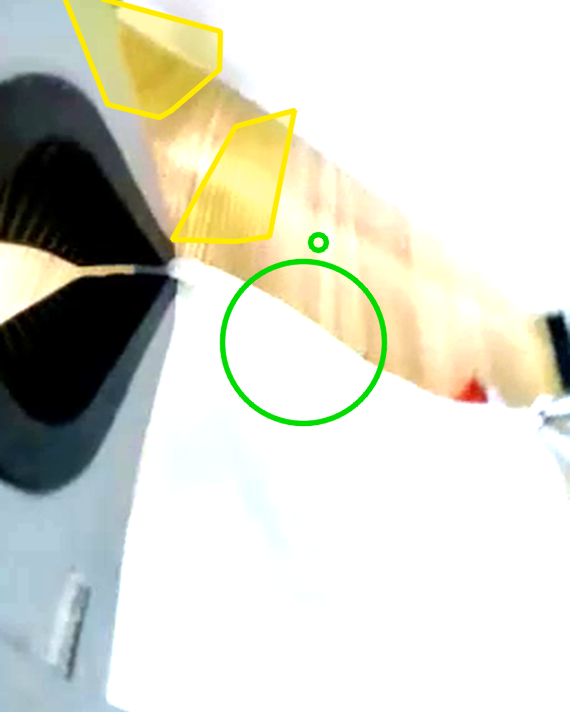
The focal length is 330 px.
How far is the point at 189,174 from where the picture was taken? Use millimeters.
Approximately 169 mm
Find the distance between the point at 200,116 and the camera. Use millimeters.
Approximately 176 mm
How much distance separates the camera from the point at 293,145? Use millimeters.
Approximately 225 mm
